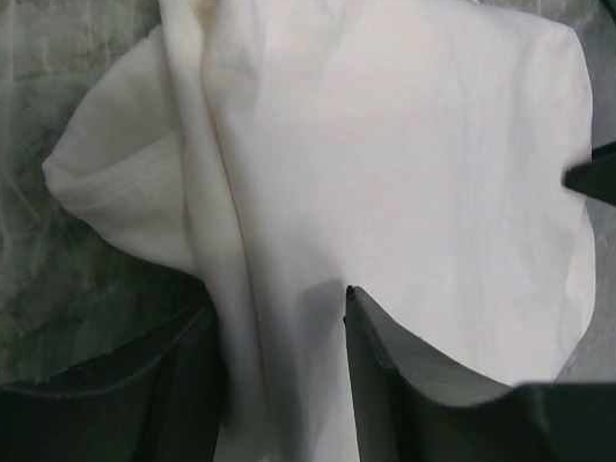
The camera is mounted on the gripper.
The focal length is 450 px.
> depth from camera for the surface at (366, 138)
16.1 centimetres.
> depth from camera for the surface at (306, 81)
14.2 centimetres.
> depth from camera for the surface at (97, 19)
12.3 centimetres.
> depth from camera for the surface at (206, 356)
10.9 centimetres.
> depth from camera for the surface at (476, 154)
21.3 centimetres.
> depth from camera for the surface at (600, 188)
27.2 centimetres.
